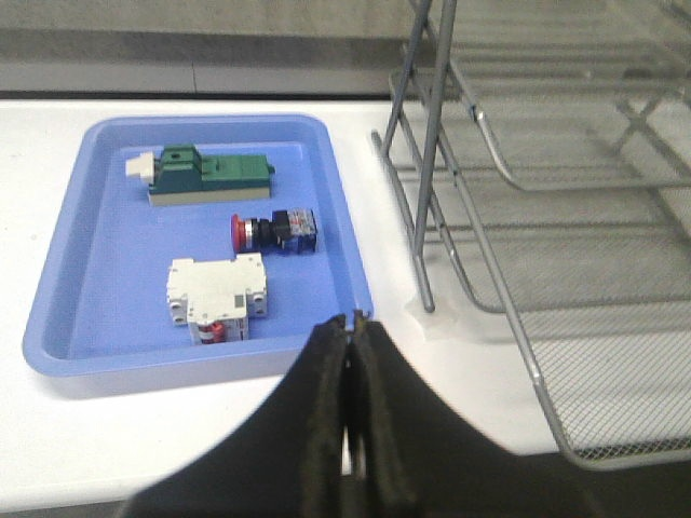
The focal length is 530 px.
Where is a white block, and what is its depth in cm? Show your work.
Pixel: (217, 297)
Edges: (167, 303), (267, 295)
Apparent size = sqrt((267 - 167)^2 + (303 - 295)^2) = 100 px
True size: about 7.6 cm
Depth = focal length * true size / apparent size = 530 * 7.6 / 100 = 40.3 cm
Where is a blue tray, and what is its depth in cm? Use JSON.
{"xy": [109, 183], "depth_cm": 54.1}
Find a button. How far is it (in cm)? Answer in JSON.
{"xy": [275, 229], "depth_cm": 47.9}
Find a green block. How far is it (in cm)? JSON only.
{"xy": [211, 176], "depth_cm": 51.9}
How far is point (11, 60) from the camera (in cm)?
60.7
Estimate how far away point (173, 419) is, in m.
0.38
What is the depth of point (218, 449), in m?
0.07
